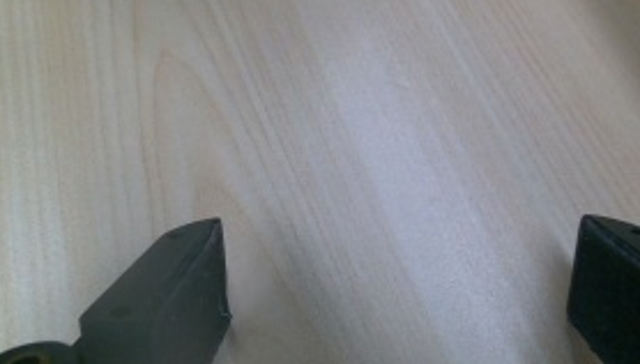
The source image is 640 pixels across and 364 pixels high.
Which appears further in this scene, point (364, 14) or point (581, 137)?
point (364, 14)

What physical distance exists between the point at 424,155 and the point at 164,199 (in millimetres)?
63

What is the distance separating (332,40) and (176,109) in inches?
1.77

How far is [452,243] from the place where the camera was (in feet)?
0.355

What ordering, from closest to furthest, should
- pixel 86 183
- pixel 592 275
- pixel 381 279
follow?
pixel 592 275, pixel 381 279, pixel 86 183

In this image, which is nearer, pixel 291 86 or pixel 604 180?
pixel 604 180

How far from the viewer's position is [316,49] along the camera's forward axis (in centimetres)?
13.6

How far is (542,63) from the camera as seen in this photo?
0.126 meters

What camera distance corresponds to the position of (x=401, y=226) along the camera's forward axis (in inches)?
4.39

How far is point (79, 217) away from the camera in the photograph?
0.123 m

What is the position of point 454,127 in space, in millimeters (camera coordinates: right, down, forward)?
(33, -13, 121)

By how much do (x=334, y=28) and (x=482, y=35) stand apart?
3.9 centimetres

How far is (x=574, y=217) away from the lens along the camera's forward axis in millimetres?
107

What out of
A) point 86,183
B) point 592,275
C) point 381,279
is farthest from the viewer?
point 86,183

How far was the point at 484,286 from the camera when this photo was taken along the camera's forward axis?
0.103 meters

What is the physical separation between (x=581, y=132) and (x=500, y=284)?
4.3cm

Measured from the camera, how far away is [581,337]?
9.6cm

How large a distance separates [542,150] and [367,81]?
4.6 cm

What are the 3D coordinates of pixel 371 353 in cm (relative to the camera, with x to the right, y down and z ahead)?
(1.1, 3.5, 10.0)

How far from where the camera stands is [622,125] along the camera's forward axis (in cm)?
11.5

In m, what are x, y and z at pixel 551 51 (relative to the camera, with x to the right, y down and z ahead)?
(0.060, -0.033, 0.127)

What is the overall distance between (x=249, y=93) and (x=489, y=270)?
74 mm

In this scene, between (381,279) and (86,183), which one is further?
(86,183)
